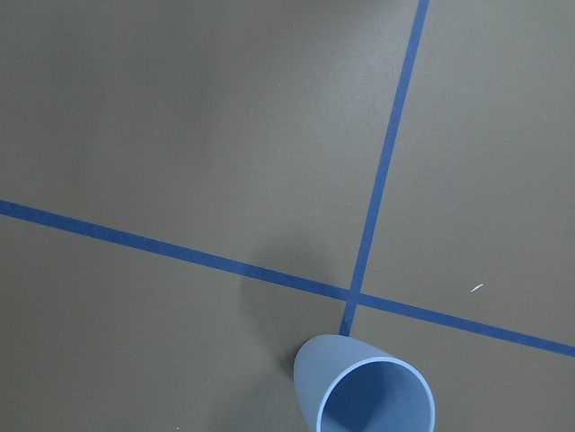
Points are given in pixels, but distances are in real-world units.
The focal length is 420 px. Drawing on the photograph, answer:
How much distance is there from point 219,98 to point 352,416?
0.271 metres

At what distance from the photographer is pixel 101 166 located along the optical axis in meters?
0.318

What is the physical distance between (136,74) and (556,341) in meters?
0.462

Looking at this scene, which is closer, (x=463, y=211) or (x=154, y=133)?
(x=154, y=133)

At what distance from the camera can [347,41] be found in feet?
1.207

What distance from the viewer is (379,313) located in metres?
0.371

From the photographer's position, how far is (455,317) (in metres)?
0.390

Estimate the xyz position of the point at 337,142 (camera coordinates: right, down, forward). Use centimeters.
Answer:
(4.3, -6.6, 36.4)

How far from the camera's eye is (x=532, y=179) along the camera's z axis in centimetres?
41.3

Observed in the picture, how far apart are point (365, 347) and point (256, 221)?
5.14 inches

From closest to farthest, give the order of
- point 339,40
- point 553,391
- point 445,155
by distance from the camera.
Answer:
point 339,40 < point 445,155 < point 553,391

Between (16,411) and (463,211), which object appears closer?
(16,411)

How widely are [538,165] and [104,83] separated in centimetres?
40.4

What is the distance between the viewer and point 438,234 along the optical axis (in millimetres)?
387

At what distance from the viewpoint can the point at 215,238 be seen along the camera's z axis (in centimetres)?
33.8

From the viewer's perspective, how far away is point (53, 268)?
1.014ft

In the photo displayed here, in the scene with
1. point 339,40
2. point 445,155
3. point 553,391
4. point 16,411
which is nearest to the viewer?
point 16,411

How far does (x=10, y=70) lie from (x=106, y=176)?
0.333 feet

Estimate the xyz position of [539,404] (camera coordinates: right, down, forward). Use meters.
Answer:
(0.249, 0.184, 0.411)

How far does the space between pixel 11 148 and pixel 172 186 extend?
4.58 inches

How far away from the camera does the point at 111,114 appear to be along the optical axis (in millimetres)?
321

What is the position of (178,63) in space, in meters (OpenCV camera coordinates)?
(-0.087, -0.123, 0.333)

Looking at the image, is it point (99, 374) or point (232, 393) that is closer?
point (99, 374)
